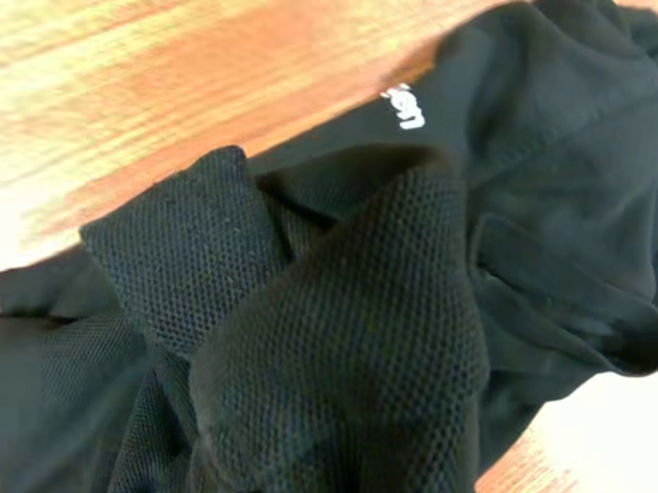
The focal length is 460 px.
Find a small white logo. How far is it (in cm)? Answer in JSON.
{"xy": [400, 96], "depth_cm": 18.7}
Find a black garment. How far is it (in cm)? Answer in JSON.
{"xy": [308, 329], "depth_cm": 7.1}
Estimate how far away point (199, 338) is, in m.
0.085
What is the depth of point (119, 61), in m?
0.187
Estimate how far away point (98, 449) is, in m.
0.147
